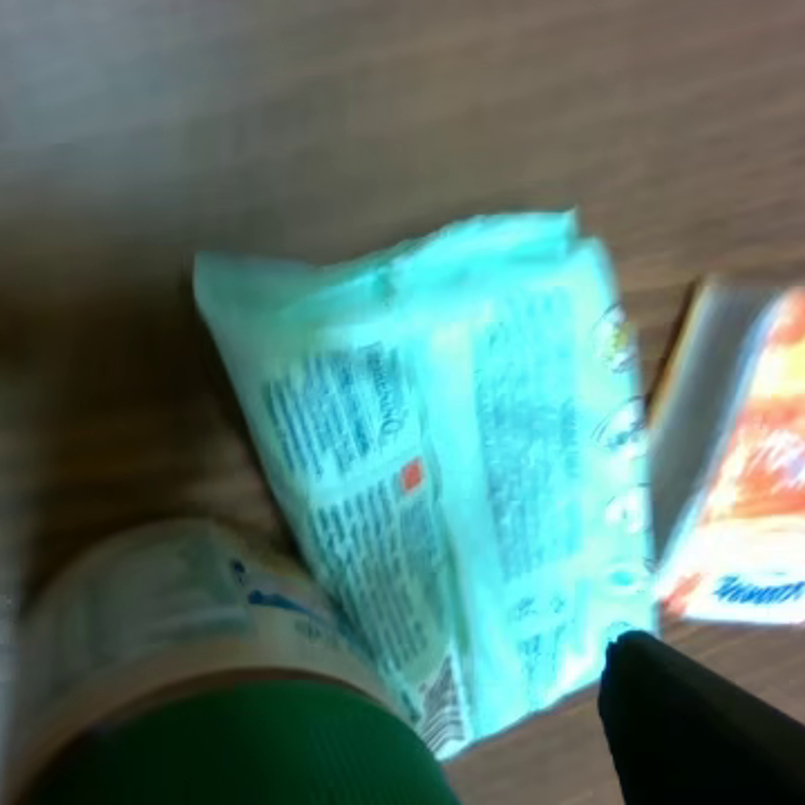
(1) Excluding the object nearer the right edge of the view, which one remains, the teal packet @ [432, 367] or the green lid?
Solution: The green lid.
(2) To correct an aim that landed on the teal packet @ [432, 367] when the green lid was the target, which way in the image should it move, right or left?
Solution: Left.
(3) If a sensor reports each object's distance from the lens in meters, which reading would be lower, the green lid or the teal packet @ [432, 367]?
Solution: The green lid.
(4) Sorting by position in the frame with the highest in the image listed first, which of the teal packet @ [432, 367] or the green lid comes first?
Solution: The teal packet.
